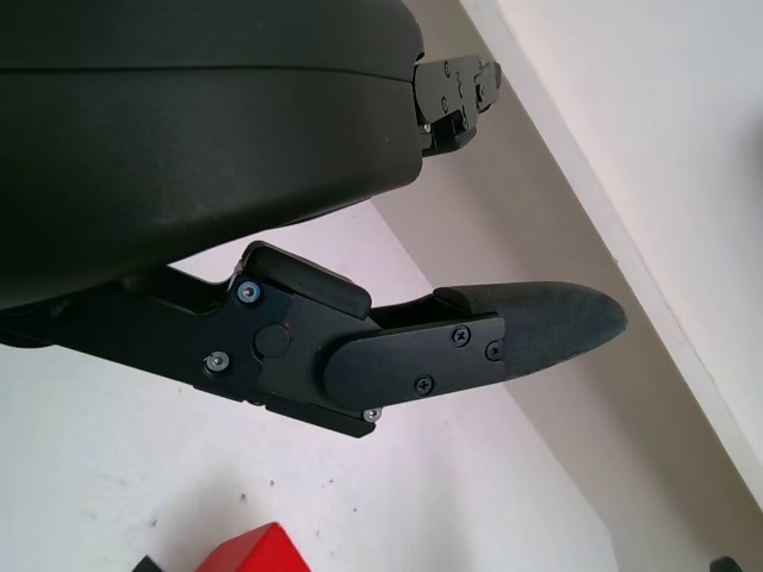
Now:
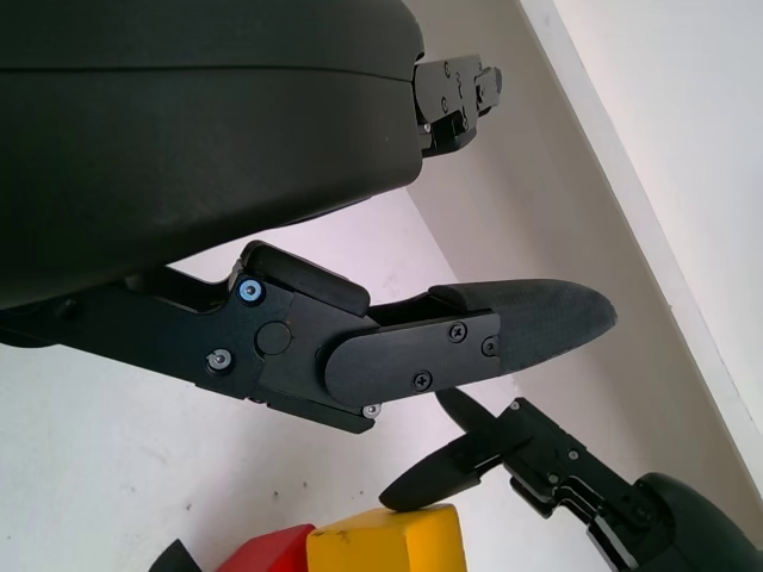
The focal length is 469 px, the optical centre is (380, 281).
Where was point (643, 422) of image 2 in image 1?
[603, 377]
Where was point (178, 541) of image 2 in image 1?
[147, 557]
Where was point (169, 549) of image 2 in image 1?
[140, 565]
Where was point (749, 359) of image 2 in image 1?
[694, 308]
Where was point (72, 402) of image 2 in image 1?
[17, 439]
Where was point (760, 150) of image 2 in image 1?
[689, 108]
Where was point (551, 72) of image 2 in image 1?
[483, 46]
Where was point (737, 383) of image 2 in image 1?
[683, 333]
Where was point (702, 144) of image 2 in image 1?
[636, 107]
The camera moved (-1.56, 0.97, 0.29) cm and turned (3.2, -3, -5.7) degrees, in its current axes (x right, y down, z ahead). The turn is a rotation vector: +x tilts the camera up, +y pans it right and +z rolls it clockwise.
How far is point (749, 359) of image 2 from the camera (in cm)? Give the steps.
Same point in image 1: (694, 308)
Lens distortion: small
Without the rotation = (694, 308) rotated by (-3.2, 3, 5.7) degrees = (727, 370)
Disparity in x = 727 − 749 = -22 px
Pixels from centre = 727 − 380 = 347 px
Depth = (focal length × move right − pixels from centre × move ahead) / disparity = (469 × (-1.56) − 347 × 0.29) / (-22) = (-731.64 − 100.63) / (-22) = -832.27 / (-22) = 37.8 cm
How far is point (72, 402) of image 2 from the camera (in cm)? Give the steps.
Same point in image 1: (17, 439)
Lens distortion: small
Without the rotation = (17, 439) rotated by (-3.2, 3, 5.7) degrees = (34, 427)
Disparity in x = 34 − 72 = -38 px
Pixels from centre = 34 − 380 = -346 px
Depth = (focal length × move right − pixels from centre × move ahead) / disparity = (469 × (-1.56) − (-346) × 0.29) / (-38) = (-731.64 − (-100.34)) / (-38) = -631.3 / (-38) = 16.6 cm
